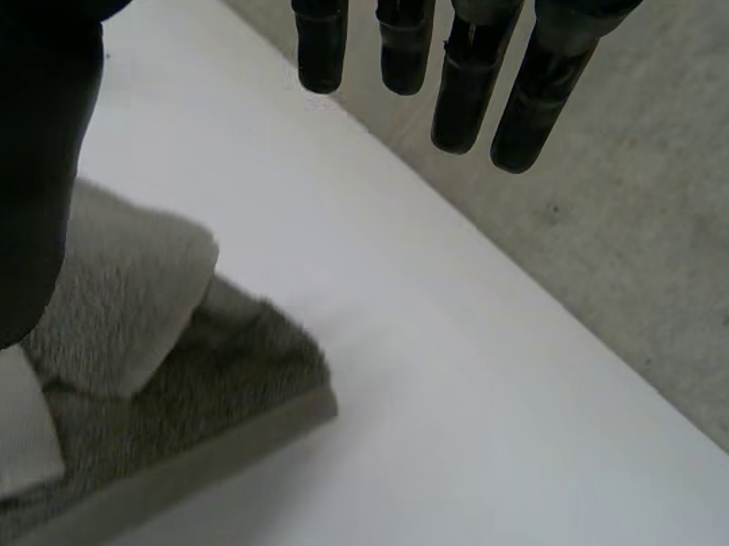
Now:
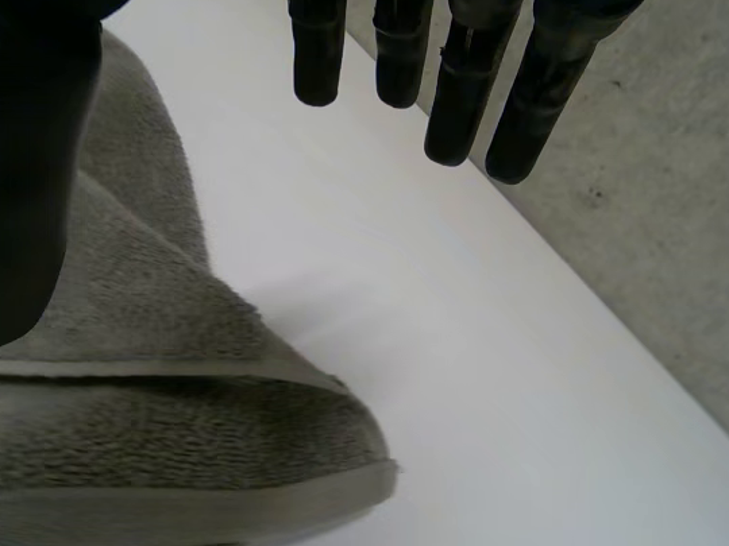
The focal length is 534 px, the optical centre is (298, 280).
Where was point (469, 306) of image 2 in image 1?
[445, 337]
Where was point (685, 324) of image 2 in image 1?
[651, 329]
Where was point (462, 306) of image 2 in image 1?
[438, 338]
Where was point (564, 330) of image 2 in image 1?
[539, 349]
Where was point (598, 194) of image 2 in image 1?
[555, 209]
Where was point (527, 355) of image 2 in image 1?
[506, 380]
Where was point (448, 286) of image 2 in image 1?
[423, 319]
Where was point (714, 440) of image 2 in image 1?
[692, 440]
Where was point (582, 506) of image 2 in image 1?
[578, 531]
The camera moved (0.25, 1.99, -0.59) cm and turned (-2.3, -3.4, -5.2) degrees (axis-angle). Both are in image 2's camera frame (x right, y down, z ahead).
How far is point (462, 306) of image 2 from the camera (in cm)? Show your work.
Same point in image 1: (438, 338)
Lens distortion: small
With the camera's turn undone = (438, 338) rotated by (2.3, 3.4, 5.2) degrees = (467, 331)
Shift in y = 331 - 306 = 25 px
Pixels from centre = 331 - 280 = 51 px
Depth = (focal length × move down - pixels from centre × move ahead) / shift = (534 × 1.99 - 51 × (-0.59)) / 25 = (1062.66 - (-30.09)) / 25 = 1092.75 / 25 = 43.7 cm
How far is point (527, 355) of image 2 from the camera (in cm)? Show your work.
Same point in image 1: (506, 380)
Lens distortion: small
With the camera's turn undone = (506, 380) rotated by (2.3, 3.4, 5.2) degrees = (532, 380)
Shift in y = 380 - 355 = 25 px
Pixels from centre = 380 - 280 = 100 px
Depth = (focal length × move down - pixels from centre × move ahead) / shift = (534 × 1.99 - 100 × (-0.59)) / 25 = (1062.66 - (-59)) / 25 = 1121.66 / 25 = 44.9 cm
